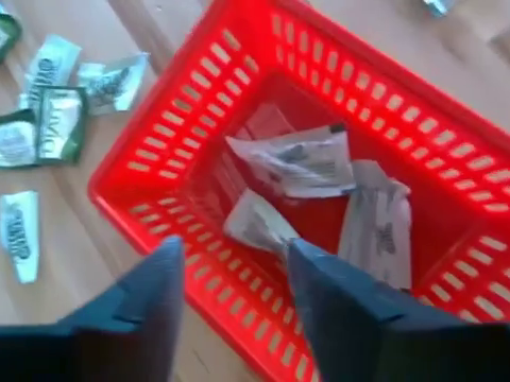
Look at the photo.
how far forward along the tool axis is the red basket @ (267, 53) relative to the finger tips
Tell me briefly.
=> Approximately 0.084 m.
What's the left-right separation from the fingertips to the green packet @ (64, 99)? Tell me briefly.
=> About 0.104 m to the left, I think.
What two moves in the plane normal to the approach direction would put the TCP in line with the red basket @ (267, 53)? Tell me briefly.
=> 0.018 m to the right and 0.060 m up, roughly.
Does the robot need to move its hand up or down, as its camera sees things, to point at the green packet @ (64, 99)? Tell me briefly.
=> Up from the camera's view.
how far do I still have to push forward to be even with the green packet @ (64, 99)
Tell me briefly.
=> 0.135 m from the fingertips.
